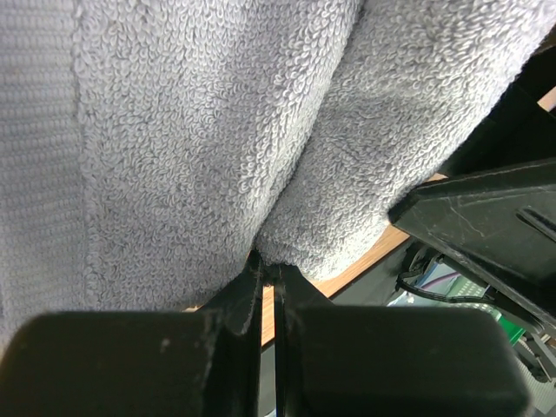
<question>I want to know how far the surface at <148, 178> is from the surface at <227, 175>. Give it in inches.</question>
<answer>1.0 inches</answer>
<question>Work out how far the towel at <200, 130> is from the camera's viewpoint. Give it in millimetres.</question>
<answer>104 millimetres</answer>
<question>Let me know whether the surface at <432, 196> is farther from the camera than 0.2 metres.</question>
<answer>nope</answer>
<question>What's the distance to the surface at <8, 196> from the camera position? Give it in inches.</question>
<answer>3.2 inches</answer>
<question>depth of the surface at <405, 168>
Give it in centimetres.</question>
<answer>11.0 centimetres</answer>
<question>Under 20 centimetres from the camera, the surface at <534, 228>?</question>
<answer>yep</answer>
